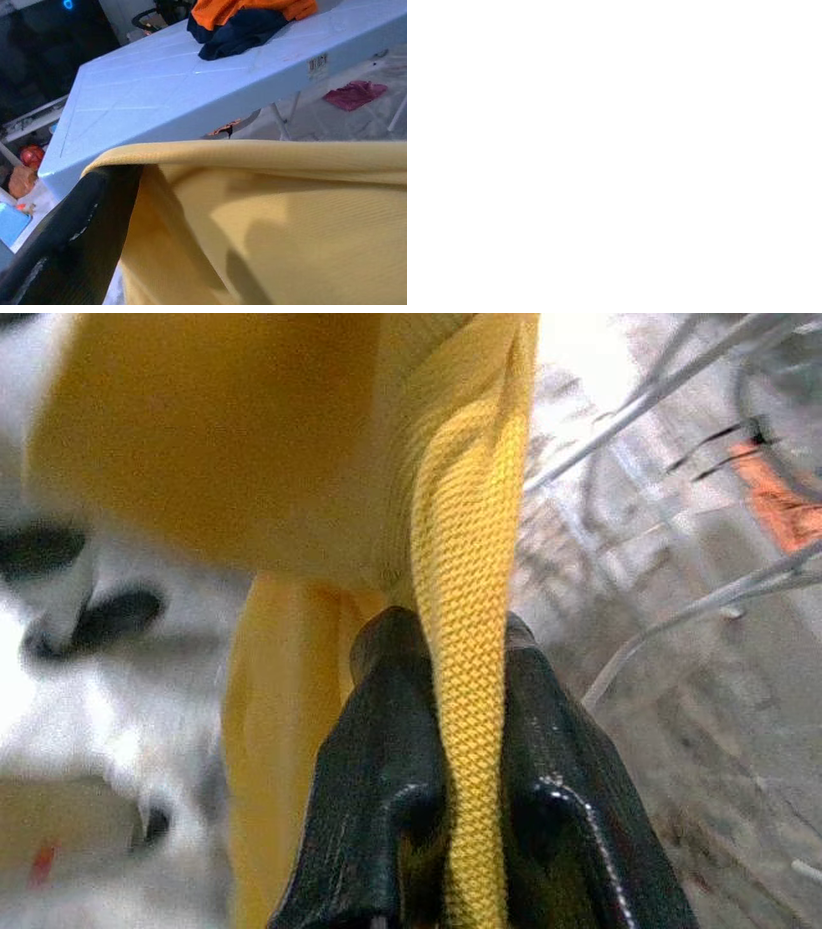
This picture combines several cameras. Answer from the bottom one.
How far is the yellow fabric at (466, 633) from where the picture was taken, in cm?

6.1cm.

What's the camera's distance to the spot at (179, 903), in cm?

68.5cm.

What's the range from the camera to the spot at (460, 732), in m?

0.060m.

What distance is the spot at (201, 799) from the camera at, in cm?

73.0cm.

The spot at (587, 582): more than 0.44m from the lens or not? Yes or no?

Yes.

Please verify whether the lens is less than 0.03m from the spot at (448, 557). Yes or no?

No.

